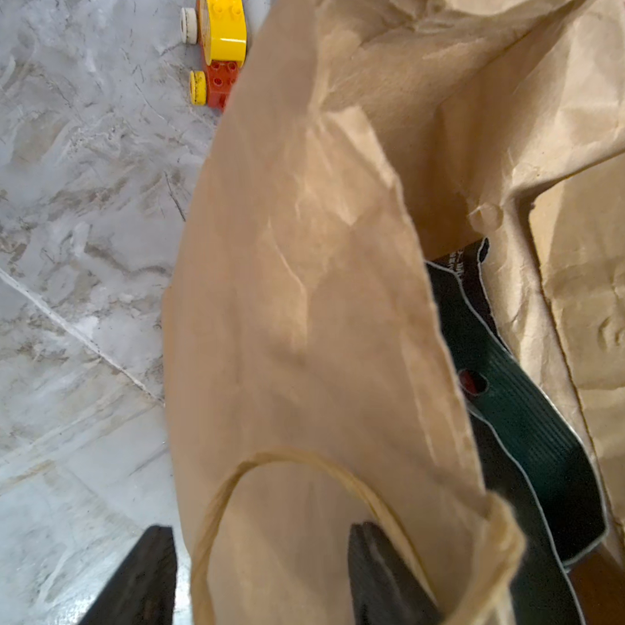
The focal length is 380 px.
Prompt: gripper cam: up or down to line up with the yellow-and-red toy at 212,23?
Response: up

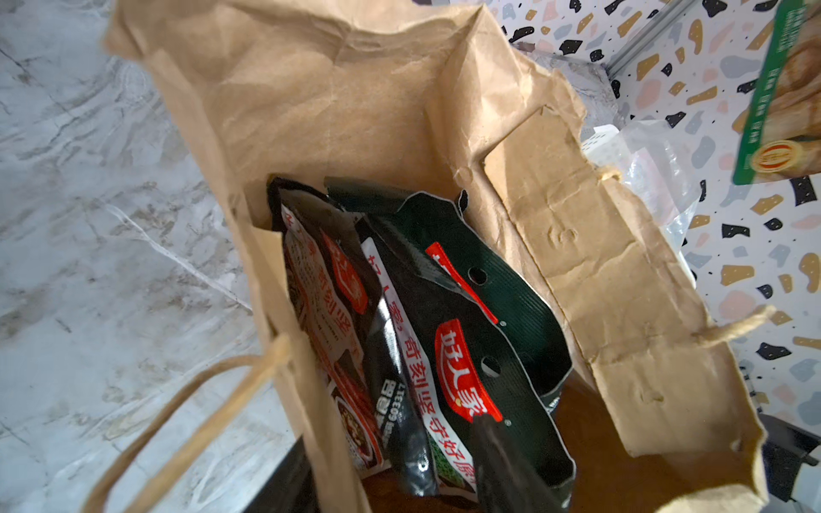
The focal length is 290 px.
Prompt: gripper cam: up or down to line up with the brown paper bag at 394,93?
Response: up

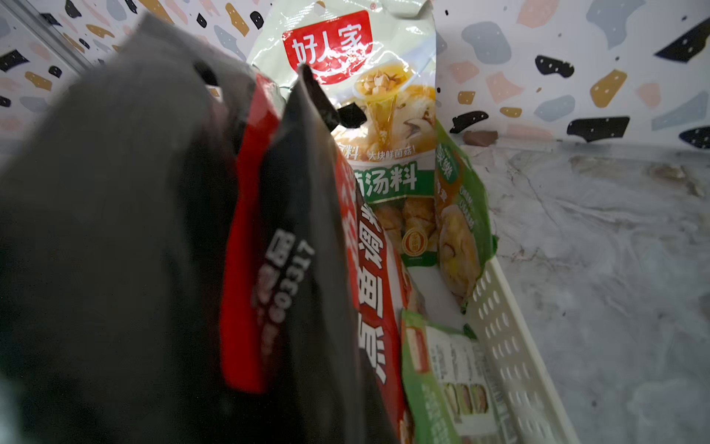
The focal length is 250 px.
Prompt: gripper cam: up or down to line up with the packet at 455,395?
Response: down

